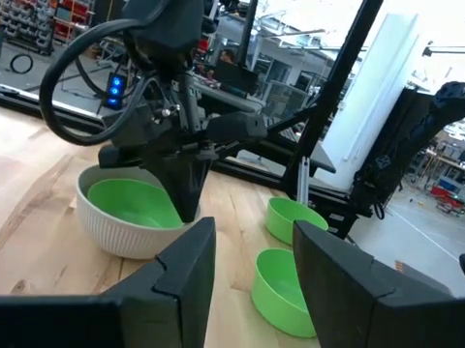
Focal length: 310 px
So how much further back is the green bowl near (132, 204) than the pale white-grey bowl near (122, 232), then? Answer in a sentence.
The extra depth of the green bowl near (132, 204) over the pale white-grey bowl near (122, 232) is 113 millimetres.
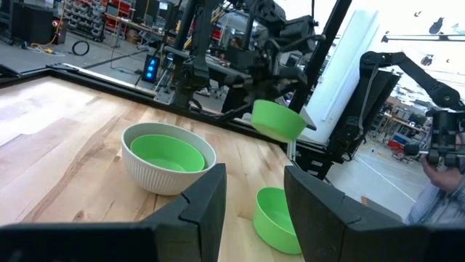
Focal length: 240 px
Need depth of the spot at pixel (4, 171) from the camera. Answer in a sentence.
The spot at pixel (4, 171) is at a depth of 306 millimetres.
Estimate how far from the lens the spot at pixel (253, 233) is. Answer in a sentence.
From the look of it, the spot at pixel (253, 233) is 377 millimetres from the camera.
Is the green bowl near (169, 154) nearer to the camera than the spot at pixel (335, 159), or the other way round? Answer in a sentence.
Comparing the spot at pixel (335, 159) with the green bowl near (169, 154), the nearer to the camera is the green bowl near (169, 154).
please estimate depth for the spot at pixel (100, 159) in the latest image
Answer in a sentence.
The range from the camera to the spot at pixel (100, 159) in the latest image is 400 millimetres.
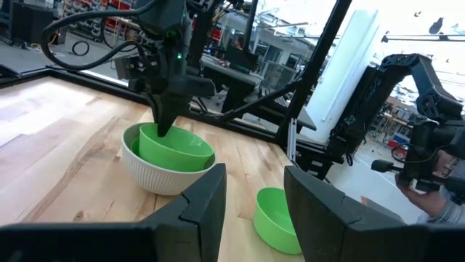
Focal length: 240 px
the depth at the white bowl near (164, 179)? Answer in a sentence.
The z-distance from the camera to the white bowl near (164, 179) is 323 millimetres.
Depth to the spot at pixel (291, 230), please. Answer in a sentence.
From where the picture was taken, the spot at pixel (291, 230) is about 391 millimetres away.
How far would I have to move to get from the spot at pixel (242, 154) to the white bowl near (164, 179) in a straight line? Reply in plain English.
Straight-line distance, the spot at pixel (242, 154) to the white bowl near (164, 179): 350 millimetres.
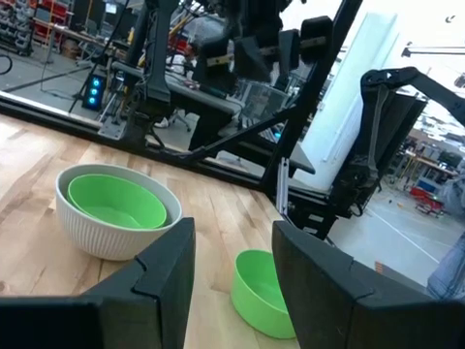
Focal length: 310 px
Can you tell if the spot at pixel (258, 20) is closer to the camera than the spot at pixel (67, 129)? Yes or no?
yes
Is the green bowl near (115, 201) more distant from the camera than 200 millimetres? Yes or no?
yes
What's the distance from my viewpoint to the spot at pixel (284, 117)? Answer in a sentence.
In this image, the depth of the spot at pixel (284, 117) is roughly 790 millimetres.
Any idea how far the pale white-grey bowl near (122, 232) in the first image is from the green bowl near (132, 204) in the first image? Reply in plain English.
Straight-line distance, the pale white-grey bowl near (122, 232) in the first image to the green bowl near (132, 204) in the first image: 117 millimetres.
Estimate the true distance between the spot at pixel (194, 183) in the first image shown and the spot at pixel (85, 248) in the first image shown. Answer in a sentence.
The 3D distance between the spot at pixel (194, 183) in the first image shown and the spot at pixel (85, 248) in the first image shown comes to 154 millimetres.
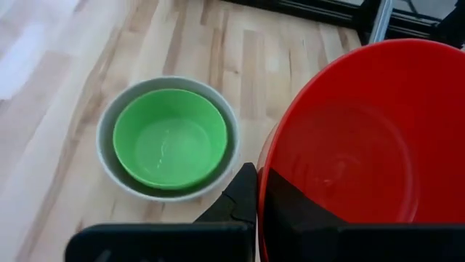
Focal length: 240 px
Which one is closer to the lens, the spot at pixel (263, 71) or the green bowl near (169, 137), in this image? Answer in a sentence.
In the comparison between the spot at pixel (263, 71) and the green bowl near (169, 137), the closer to the camera is the green bowl near (169, 137).
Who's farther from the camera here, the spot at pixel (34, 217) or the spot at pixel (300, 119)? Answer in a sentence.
Comparing the spot at pixel (34, 217) with the spot at pixel (300, 119), the object at greater depth is the spot at pixel (34, 217).
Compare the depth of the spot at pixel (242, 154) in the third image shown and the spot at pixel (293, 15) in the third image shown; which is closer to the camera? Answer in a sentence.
From the camera's viewpoint, the closer of the spot at pixel (242, 154) in the third image shown and the spot at pixel (293, 15) in the third image shown is the spot at pixel (242, 154) in the third image shown.
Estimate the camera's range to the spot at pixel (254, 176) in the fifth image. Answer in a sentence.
The spot at pixel (254, 176) in the fifth image lies at roughly 90 millimetres from the camera.
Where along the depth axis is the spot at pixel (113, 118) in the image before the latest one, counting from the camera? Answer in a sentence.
The camera is separated from the spot at pixel (113, 118) in the image before the latest one by 756 millimetres.
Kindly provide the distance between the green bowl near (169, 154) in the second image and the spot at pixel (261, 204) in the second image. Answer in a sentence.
distance from the green bowl near (169, 154) in the second image to the spot at pixel (261, 204) in the second image is roughly 189 millimetres
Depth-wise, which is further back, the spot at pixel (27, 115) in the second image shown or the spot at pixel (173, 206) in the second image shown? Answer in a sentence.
Measured from the camera, the farther of the spot at pixel (27, 115) in the second image shown and the spot at pixel (173, 206) in the second image shown is the spot at pixel (27, 115) in the second image shown.
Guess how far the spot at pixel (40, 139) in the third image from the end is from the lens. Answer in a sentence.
The camera depth at the spot at pixel (40, 139) in the third image from the end is 388 millimetres.
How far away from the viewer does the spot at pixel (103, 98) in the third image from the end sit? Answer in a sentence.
The spot at pixel (103, 98) in the third image from the end is at a depth of 632 millimetres.
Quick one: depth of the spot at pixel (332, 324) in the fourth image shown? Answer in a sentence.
The spot at pixel (332, 324) in the fourth image shown has a depth from the camera of 68 millimetres.
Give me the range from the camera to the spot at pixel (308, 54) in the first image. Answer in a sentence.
The distance from the camera to the spot at pixel (308, 54) in the first image is 4102 millimetres.
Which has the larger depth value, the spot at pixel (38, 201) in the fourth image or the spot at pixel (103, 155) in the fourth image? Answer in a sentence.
Looking at the spot at pixel (38, 201) in the fourth image and the spot at pixel (103, 155) in the fourth image, the one further back is the spot at pixel (103, 155) in the fourth image.
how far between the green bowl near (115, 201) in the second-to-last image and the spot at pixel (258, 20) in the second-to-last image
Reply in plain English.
Straight-line distance, the green bowl near (115, 201) in the second-to-last image to the spot at pixel (258, 20) in the second-to-last image: 309 millimetres.
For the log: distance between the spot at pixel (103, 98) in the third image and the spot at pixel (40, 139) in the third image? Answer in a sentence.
The distance from the spot at pixel (103, 98) in the third image to the spot at pixel (40, 139) in the third image is 267 millimetres.
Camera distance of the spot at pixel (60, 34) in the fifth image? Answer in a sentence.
The spot at pixel (60, 34) in the fifth image lies at roughly 379 millimetres from the camera.
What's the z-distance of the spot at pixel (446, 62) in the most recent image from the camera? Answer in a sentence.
Measured from the camera, the spot at pixel (446, 62) in the most recent image is 112 millimetres away.
